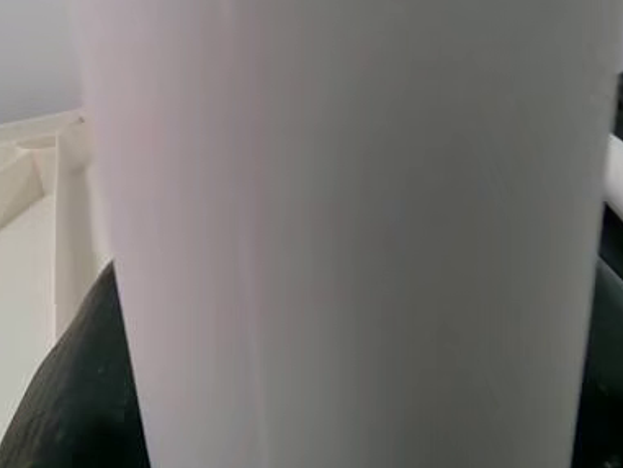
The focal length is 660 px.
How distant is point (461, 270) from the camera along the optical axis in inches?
2.22

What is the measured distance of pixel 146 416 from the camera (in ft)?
0.209

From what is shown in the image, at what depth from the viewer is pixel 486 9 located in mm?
47

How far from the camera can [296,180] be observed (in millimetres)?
52

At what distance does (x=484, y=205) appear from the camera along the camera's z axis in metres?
0.054

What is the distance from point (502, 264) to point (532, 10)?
0.021 metres

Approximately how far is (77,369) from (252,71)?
0.036m

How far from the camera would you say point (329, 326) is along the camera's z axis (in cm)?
5.7

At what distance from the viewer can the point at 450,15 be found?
47mm

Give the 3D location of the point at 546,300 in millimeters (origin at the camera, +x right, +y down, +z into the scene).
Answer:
(21, 6, 61)

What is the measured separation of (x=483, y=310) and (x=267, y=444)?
0.075 ft

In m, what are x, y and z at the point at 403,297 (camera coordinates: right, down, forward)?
(0.008, 0.005, 0.057)

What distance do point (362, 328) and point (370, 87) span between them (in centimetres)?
2.1

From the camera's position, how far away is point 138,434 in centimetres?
6.4

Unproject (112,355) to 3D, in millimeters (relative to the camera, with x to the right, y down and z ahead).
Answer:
(-20, 12, 67)

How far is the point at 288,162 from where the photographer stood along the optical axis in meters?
0.052
